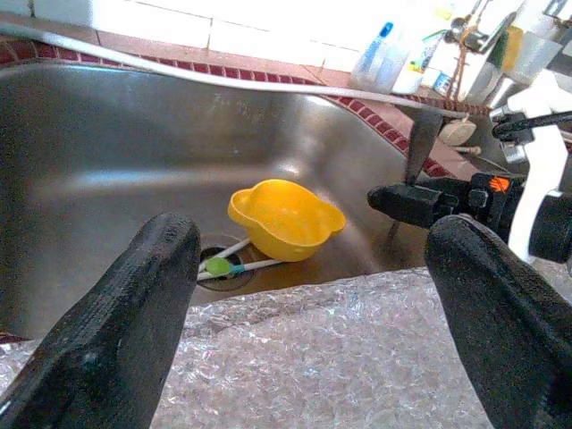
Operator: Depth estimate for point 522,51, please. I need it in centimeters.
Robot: 65.5
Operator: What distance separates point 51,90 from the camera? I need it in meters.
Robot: 0.332
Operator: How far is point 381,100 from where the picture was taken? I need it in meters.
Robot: 0.510
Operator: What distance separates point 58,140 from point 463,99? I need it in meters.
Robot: 0.663
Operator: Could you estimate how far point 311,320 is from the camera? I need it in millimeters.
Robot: 154
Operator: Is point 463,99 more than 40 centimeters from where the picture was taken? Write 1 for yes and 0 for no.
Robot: 1
